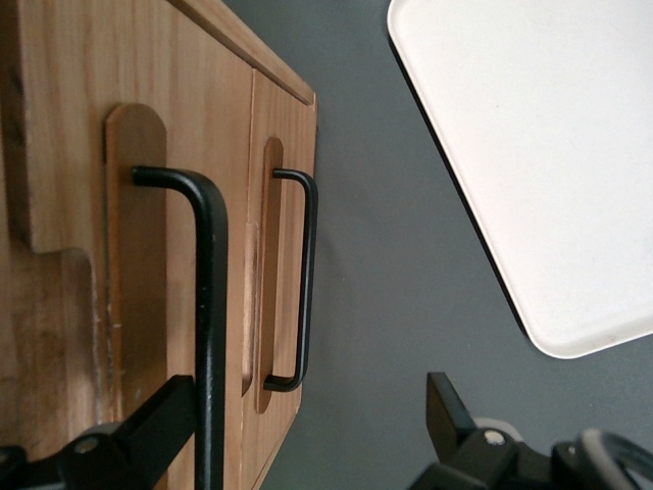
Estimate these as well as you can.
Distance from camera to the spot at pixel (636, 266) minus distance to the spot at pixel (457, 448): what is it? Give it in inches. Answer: About 10.2 inches further away.
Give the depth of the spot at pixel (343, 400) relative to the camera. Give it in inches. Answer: Roughly 17.6 inches from the viewpoint.
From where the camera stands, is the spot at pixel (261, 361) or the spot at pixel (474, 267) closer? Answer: The spot at pixel (261, 361).
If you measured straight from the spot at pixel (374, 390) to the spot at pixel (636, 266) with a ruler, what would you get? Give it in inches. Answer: Roughly 11.2 inches.
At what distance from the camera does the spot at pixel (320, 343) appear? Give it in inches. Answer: I'd estimate 17.4 inches.
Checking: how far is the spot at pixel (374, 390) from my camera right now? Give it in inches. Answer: About 17.2 inches.
